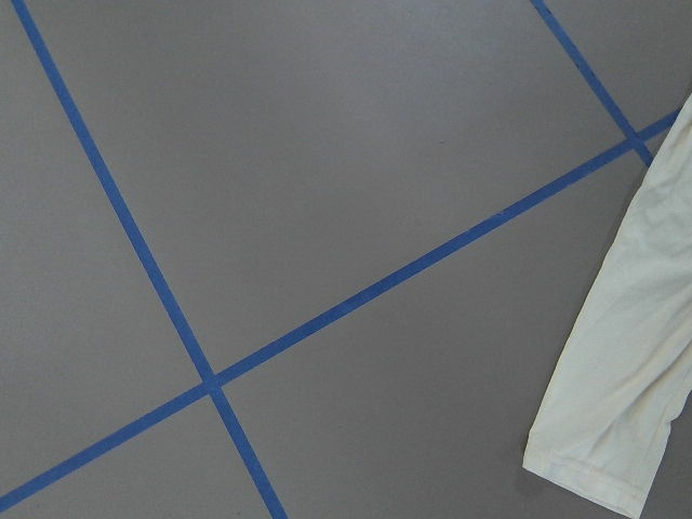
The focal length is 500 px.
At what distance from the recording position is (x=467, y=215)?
409mm

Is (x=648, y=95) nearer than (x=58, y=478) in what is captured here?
No

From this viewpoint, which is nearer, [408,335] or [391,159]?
[408,335]

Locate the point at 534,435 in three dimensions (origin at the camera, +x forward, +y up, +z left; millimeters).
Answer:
(375, -129, -140)

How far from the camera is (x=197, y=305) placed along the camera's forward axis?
39.5cm

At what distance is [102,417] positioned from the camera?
1.244 ft

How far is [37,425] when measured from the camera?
378mm

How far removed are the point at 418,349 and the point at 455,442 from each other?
7.4 centimetres

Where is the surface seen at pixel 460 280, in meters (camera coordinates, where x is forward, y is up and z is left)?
(0.400, -0.014, -0.090)

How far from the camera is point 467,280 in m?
0.40

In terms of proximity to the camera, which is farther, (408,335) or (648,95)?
(648,95)

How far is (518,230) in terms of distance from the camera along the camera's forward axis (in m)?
0.41

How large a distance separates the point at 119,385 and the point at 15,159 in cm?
20.8

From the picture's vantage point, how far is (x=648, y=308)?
1.286 ft

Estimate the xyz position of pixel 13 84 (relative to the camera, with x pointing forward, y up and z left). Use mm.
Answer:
(426, 151, 284)

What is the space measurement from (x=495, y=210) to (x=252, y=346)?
0.22m

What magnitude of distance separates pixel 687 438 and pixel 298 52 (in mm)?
438

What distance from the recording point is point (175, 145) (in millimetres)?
418

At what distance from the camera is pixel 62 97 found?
42.4 cm

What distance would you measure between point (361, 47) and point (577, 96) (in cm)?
19.0

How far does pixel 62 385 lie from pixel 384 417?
0.810ft
